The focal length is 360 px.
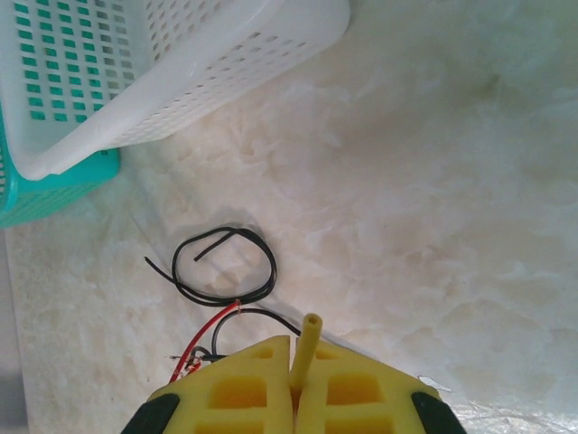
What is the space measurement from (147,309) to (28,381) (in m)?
0.39

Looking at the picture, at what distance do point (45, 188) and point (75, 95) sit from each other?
79 millimetres

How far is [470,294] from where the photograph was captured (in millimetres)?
176

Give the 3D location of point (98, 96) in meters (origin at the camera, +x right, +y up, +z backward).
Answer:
(-0.154, 0.100, -0.284)

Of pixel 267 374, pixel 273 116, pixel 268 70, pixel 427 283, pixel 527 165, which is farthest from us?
pixel 273 116

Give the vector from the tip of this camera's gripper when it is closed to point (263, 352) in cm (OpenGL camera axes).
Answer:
(-0.7, 0.5, 1.2)

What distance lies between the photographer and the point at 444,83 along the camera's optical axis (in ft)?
0.58

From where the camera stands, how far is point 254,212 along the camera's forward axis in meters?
0.26

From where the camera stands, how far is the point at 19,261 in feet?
1.82

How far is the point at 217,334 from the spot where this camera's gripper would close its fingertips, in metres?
0.21

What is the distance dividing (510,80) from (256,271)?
18.9 cm

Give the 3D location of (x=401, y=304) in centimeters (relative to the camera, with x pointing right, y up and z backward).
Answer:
(6.2, -4.6, -19.7)

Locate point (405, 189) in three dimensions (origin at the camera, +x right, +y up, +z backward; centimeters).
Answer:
(6.3, 1.7, -19.2)

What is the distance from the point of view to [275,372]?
0.07 m

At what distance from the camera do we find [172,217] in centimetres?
31.5

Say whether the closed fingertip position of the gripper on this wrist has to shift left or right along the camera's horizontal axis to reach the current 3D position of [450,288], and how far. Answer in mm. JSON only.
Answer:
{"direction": "right", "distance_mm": 82}

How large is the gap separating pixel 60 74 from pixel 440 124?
27.5 centimetres

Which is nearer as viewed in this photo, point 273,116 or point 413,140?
point 413,140

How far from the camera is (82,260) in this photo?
1.392 ft

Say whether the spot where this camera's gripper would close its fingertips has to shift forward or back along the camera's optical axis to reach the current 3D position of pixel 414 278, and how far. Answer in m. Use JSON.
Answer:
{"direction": "forward", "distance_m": 0.099}

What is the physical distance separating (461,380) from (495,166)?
10.8 centimetres

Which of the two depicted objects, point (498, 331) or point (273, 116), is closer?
point (498, 331)

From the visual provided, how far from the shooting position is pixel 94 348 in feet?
1.38

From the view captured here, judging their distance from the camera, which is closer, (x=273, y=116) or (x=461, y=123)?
(x=461, y=123)

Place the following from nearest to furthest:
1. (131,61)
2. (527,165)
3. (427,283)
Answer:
1. (527,165)
2. (427,283)
3. (131,61)

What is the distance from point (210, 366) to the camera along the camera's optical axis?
74 millimetres

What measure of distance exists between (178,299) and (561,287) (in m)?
0.28
